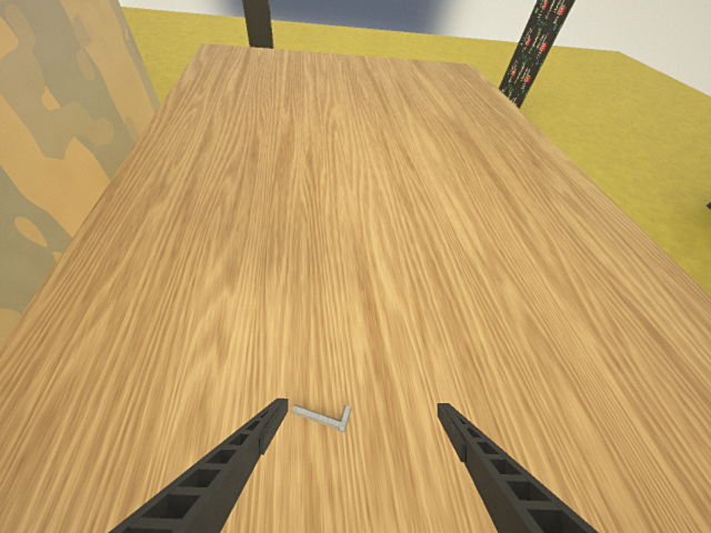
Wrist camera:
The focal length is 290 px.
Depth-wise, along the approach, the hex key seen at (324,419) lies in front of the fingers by 0.123 m.
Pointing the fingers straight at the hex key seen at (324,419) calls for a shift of 0.036 m left and 0.067 m down.
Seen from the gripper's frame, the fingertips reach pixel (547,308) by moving 0.245 m right, 0.024 m up and 0.243 m forward.
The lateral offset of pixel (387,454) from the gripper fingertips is 0.022 m right.
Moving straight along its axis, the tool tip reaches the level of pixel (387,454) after 0.118 m.
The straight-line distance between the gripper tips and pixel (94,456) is 0.257 m.
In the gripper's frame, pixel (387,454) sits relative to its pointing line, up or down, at 0.096 m down.
